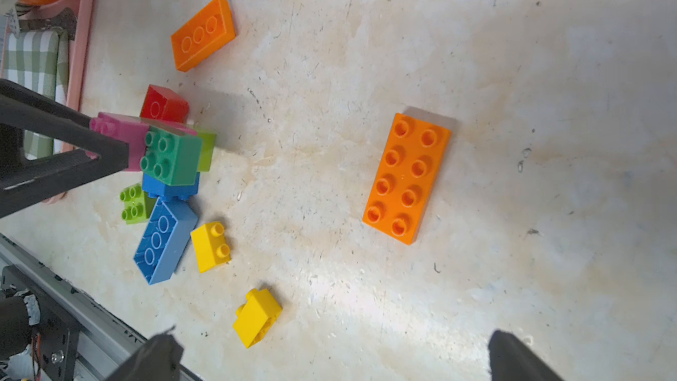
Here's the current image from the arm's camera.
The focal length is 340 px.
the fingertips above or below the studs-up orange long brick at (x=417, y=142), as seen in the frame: below
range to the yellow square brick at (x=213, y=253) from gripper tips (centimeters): 19.0
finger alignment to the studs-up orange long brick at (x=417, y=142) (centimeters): right 4.4, up 0.6
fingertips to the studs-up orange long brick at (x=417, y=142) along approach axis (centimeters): 10.6
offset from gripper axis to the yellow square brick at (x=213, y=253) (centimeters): left 9.3, down 9.6
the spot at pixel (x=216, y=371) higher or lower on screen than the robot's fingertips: lower
